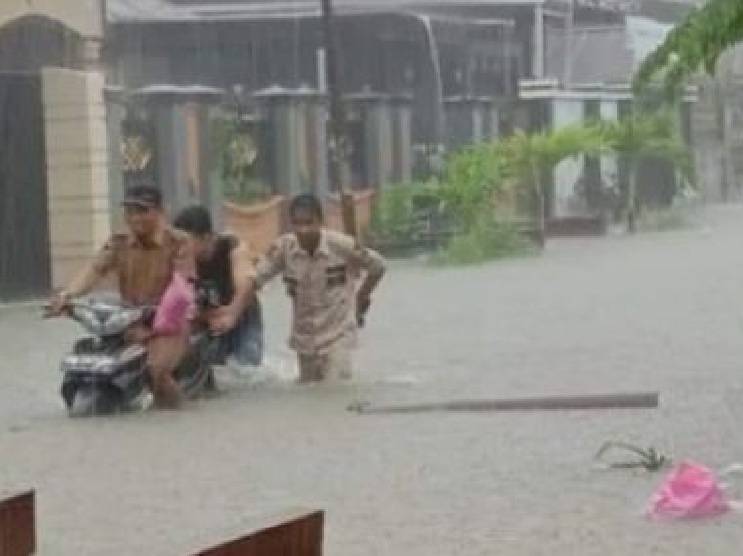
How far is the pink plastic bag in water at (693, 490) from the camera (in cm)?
938.3
